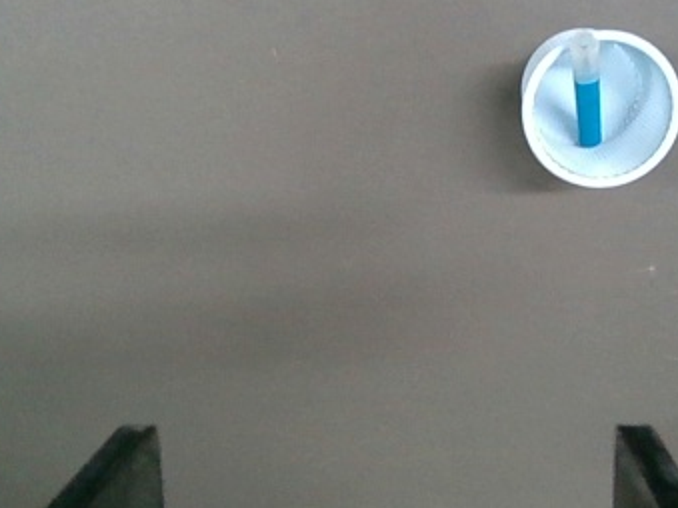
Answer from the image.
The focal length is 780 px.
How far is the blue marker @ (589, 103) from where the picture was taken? 18.0 inches
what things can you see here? a round white container, a blue stick-like object with a pale end inside it, a plain grey-brown surface and two dark gripper fingers.
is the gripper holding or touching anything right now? no, nothing
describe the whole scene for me the camera looks down on a mostly empty, plain grey-brown surface. near the top right there's a round white container with a blue, pale-ended stick-like object in it. two dark gripper fingertips poke in at the bottom corners.
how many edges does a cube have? twelve edges
